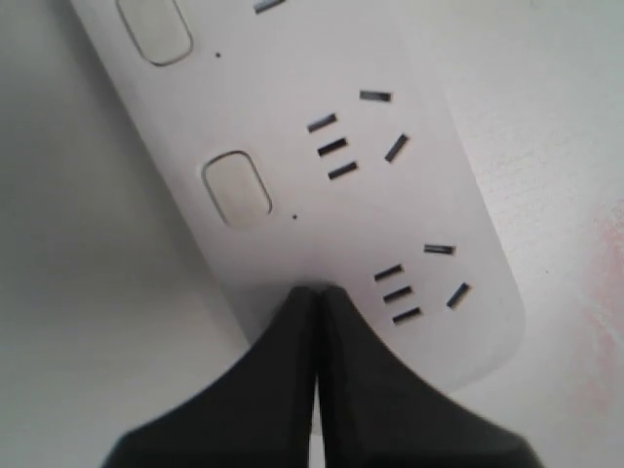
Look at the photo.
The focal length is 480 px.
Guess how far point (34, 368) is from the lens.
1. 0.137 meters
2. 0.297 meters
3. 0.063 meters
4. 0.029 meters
1
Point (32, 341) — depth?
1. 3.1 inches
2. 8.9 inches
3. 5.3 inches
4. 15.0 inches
3
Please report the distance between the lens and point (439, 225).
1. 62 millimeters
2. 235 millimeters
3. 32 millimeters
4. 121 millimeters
4
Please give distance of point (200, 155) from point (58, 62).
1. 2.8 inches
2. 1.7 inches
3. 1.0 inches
2
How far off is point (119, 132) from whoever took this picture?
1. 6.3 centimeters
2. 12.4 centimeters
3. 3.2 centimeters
2
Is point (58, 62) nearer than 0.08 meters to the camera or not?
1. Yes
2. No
2
